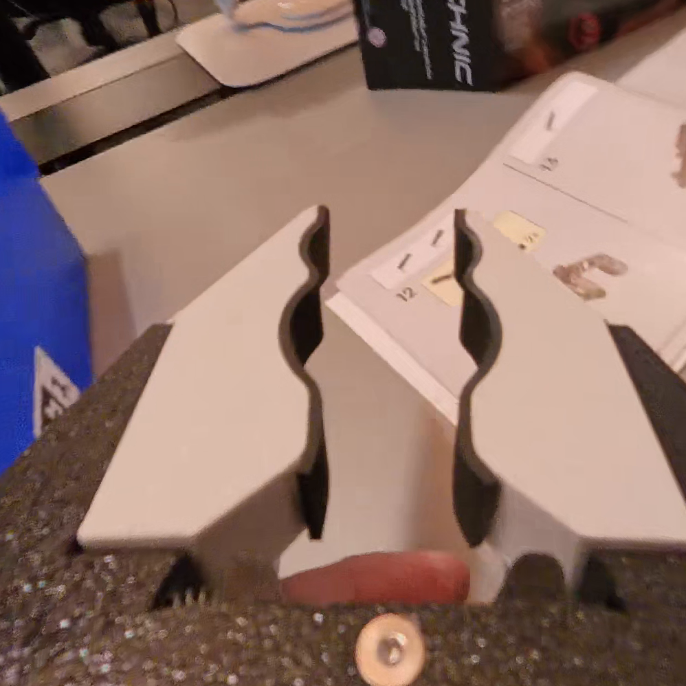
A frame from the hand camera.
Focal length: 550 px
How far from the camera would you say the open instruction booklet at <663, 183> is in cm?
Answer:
21.3
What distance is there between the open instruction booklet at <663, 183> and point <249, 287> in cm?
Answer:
19.5
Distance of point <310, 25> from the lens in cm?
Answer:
43.1
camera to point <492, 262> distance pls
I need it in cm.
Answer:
10.9
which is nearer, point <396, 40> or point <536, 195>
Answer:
point <536, 195>
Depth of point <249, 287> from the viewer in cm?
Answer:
10.6
